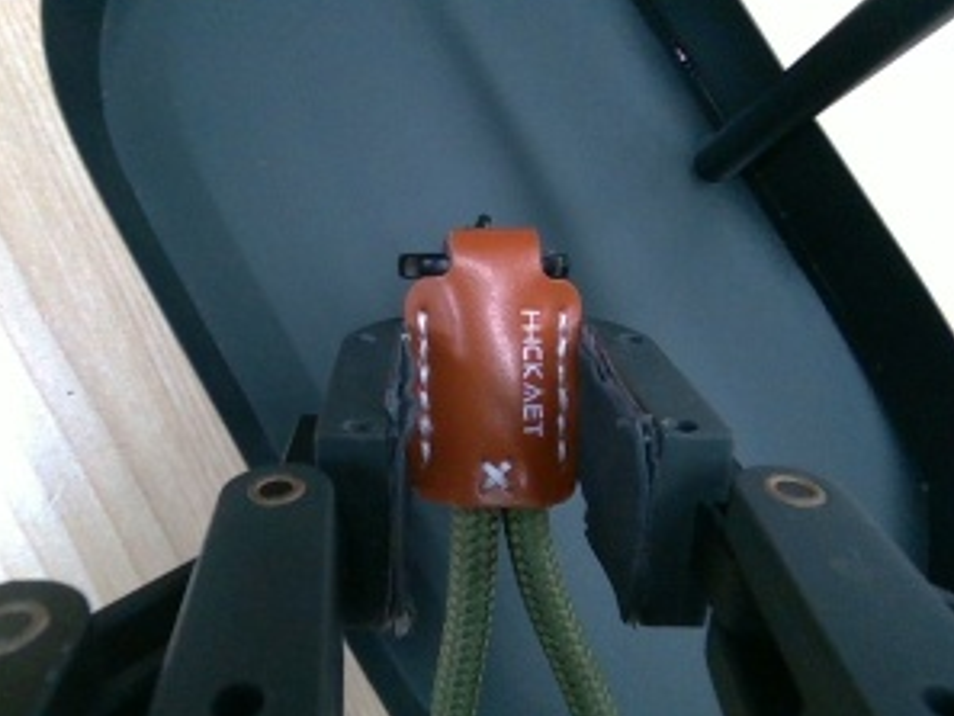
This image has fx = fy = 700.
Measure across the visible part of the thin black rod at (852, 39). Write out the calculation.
True span ≈ 1.1 cm
Edge pixels: (841, 23), (875, 70)
Span in the image = √((875 − 841)² + (70 − 23)²) = 58 px
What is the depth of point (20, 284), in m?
0.182
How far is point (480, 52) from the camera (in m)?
0.193
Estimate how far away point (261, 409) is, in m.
0.181
